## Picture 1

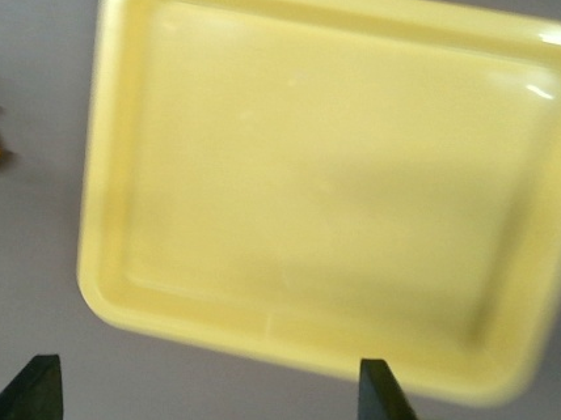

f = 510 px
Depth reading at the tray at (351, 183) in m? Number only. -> 0.371
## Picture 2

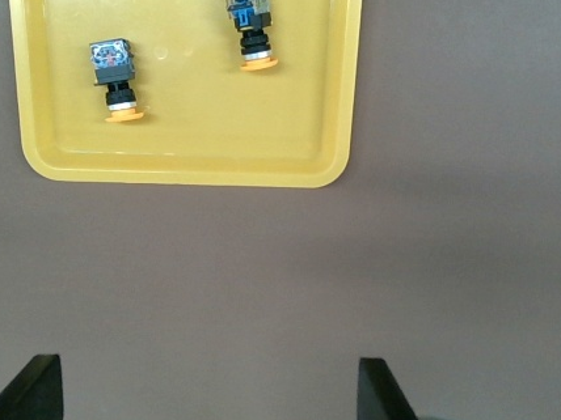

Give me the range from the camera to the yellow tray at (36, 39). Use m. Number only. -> 0.477
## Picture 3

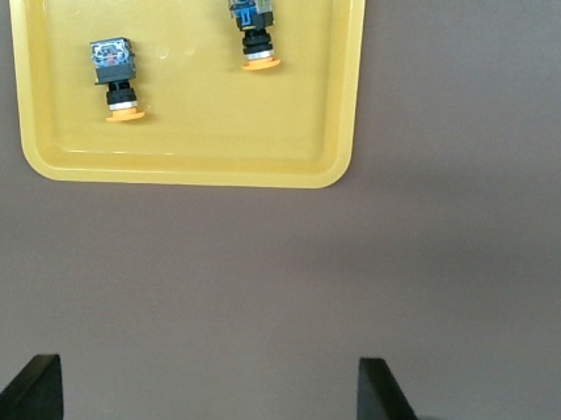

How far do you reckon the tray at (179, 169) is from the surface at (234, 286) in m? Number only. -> 0.151
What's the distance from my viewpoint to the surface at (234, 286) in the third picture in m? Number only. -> 0.578
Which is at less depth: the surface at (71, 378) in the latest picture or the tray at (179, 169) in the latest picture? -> tray at (179, 169) in the latest picture
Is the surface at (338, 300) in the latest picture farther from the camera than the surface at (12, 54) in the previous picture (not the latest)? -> yes
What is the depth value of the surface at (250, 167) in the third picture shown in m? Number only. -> 0.530
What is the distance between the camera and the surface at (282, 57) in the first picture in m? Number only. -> 0.349
